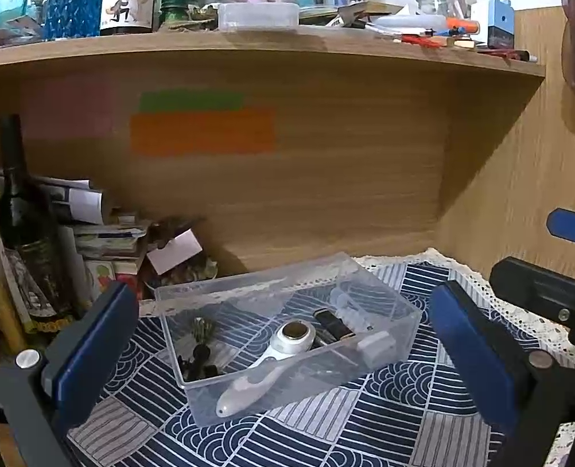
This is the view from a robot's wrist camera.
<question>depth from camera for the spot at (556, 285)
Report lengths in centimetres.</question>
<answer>about 10.5 cm</answer>
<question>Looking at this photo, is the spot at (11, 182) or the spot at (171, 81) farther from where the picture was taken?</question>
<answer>the spot at (171, 81)</answer>
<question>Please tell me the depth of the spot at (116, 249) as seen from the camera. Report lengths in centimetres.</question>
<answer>about 39.0 cm</answer>
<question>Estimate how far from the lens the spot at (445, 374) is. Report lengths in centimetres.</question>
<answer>about 35.8 cm</answer>
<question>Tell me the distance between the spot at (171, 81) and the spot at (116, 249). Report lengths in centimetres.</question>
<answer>about 23.6 cm</answer>
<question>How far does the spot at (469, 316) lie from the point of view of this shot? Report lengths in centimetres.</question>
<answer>about 8.9 cm</answer>
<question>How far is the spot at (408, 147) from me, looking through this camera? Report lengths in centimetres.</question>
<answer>about 56.1 cm</answer>
